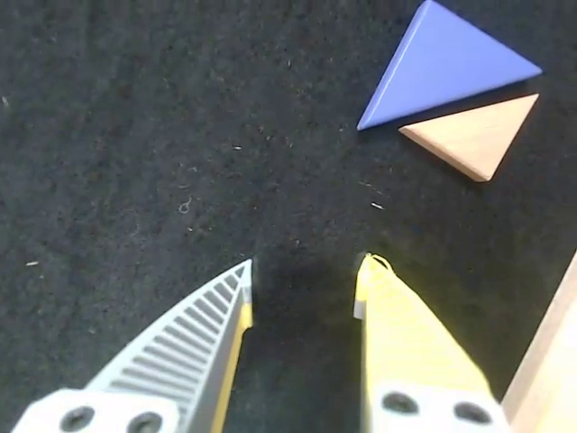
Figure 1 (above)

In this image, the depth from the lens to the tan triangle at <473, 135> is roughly 0.139 meters.
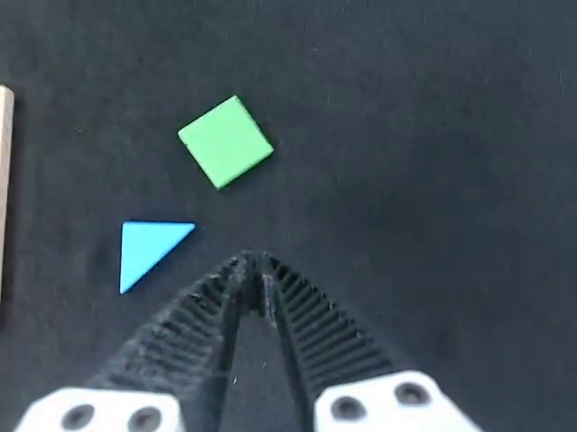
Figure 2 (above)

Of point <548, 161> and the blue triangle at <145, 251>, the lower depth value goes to the blue triangle at <145, 251>.
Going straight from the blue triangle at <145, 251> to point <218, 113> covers 0.077 meters.
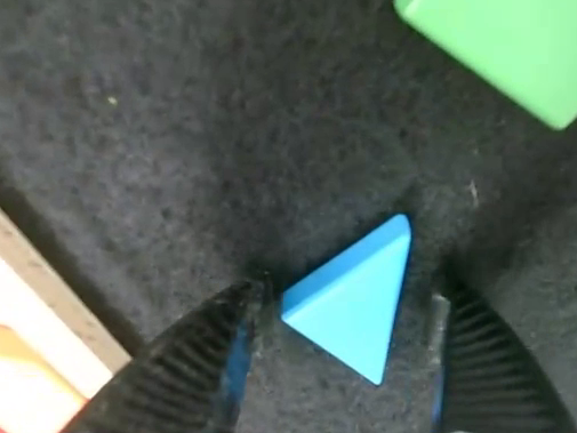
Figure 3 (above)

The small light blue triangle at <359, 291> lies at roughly 0.109 meters from the camera.
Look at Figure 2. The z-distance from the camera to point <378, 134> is 0.230 meters.
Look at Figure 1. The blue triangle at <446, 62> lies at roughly 0.138 meters from the camera.
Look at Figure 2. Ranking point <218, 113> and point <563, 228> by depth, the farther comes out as point <563, 228>.
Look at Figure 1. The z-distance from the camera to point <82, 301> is 0.136 meters.
